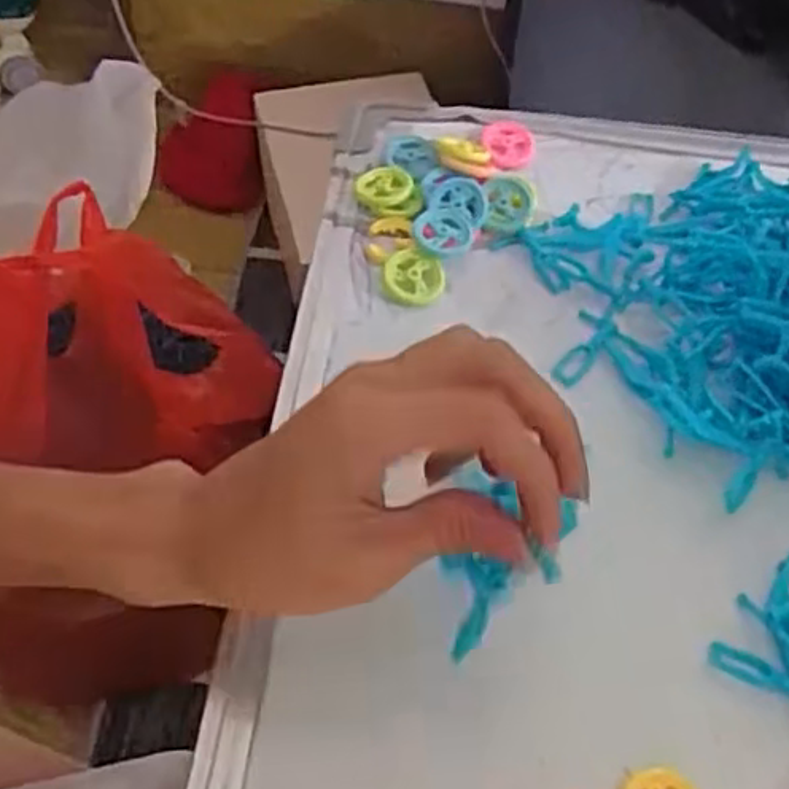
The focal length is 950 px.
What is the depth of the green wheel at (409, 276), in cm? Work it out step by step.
Edge pixels: (379, 276), (445, 276)
Physical size ~ 3.1 cm
Size in pixels = 445 - 379 = 66 px
Depth = focal length * physical size / size in pixels = 950 * 3.1 / 66 = 44.6 cm
